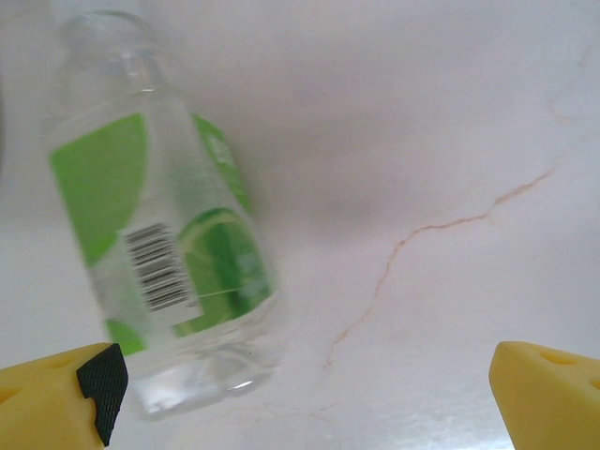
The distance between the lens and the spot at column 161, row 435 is 17.4 cm.
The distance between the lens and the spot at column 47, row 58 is 17.8 cm.
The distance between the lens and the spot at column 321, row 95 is 16.5 cm.
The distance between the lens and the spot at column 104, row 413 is 8.6 cm.
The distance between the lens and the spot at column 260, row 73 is 16.8 cm.
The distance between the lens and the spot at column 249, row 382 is 16.9 cm.
